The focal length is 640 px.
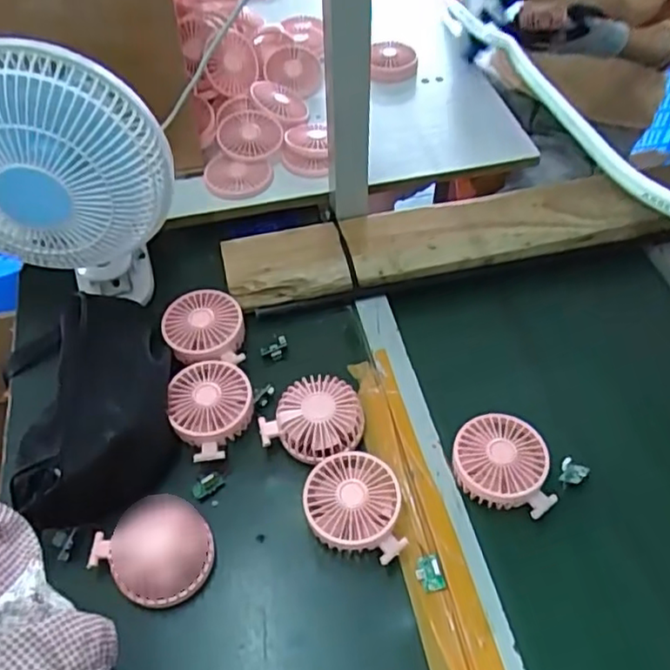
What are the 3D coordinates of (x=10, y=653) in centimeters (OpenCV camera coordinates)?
(-15.7, 15.4, 30.9)

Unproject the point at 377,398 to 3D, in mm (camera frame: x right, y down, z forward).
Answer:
(46, 70, 691)

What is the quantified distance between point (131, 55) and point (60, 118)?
24.2 cm

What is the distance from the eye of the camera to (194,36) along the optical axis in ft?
2.95

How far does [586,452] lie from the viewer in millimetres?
641

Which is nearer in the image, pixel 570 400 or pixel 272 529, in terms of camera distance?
pixel 272 529

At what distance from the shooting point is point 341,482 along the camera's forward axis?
0.59 meters

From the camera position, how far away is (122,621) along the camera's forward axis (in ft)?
1.82

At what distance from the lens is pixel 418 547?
0.58 m

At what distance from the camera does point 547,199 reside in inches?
32.93

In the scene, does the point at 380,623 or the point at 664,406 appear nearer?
the point at 380,623

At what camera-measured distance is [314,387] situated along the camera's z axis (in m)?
0.66

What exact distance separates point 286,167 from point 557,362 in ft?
1.46

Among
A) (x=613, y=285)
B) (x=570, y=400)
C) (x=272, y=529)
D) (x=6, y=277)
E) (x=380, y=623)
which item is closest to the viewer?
(x=380, y=623)

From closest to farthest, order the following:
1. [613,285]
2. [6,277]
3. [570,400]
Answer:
1. [570,400]
2. [613,285]
3. [6,277]

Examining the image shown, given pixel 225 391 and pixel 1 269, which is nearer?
pixel 225 391

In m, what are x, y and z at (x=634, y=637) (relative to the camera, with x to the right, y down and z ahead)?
(0.252, 0.254, 0.531)

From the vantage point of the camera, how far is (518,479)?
0.60m

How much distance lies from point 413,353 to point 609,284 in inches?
10.55

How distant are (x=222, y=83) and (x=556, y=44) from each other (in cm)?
52.2

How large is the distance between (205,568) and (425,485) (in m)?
0.22

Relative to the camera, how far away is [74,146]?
524 mm

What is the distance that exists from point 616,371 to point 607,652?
0.968 feet
